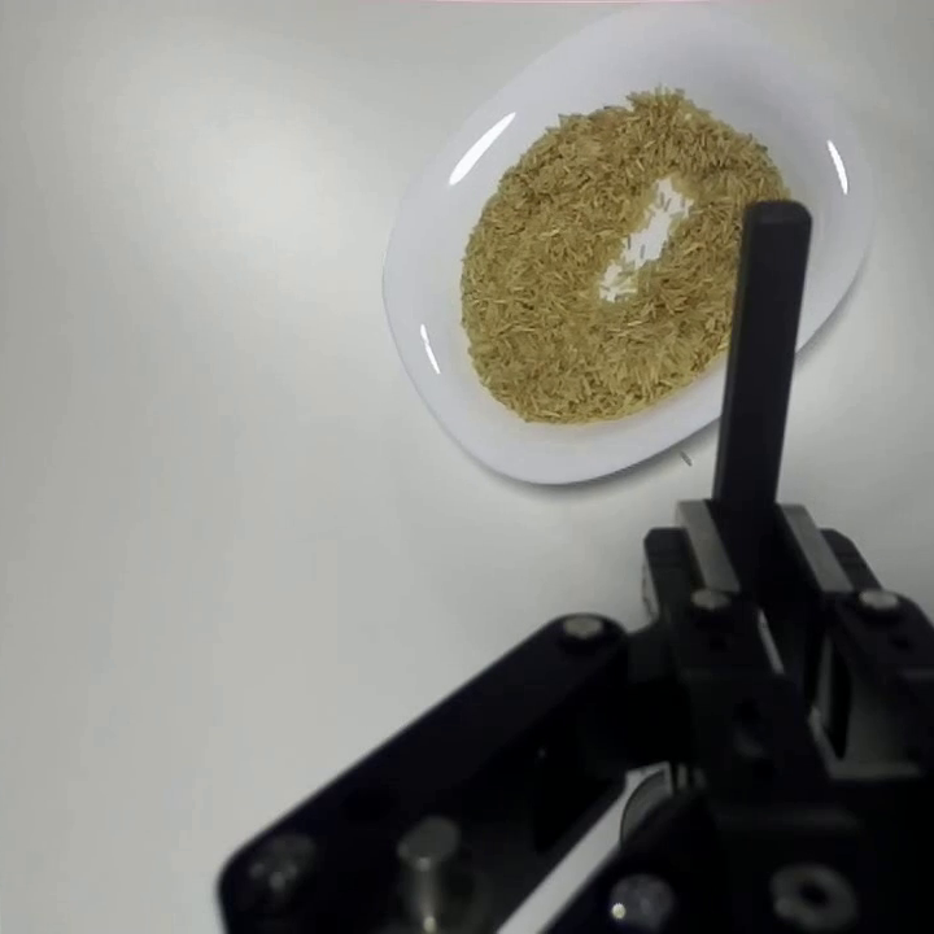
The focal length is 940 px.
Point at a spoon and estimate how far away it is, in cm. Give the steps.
Pixel: (763, 363)
Edge pixels: (724, 390), (789, 398)
Apparent size = √((789 - 724)² + (398 - 390)²) = 65 px
True size ≈ 1.1 cm
Distance = focal length × true size / apparent size = 940 × 1.1 / 65 = 15.9 cm
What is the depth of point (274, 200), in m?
0.551
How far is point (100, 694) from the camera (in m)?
0.501
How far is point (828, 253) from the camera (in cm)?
37.4
